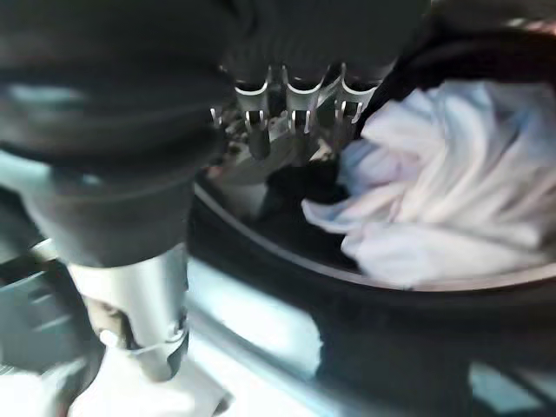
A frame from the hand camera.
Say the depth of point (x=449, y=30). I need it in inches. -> 6.7in
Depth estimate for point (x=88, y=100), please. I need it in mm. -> 40mm
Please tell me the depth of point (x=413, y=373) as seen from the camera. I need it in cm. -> 13.1cm
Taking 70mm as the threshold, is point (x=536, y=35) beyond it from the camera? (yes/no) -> yes
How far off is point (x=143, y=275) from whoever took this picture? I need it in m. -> 0.073m
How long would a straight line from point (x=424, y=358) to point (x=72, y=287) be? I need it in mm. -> 170mm
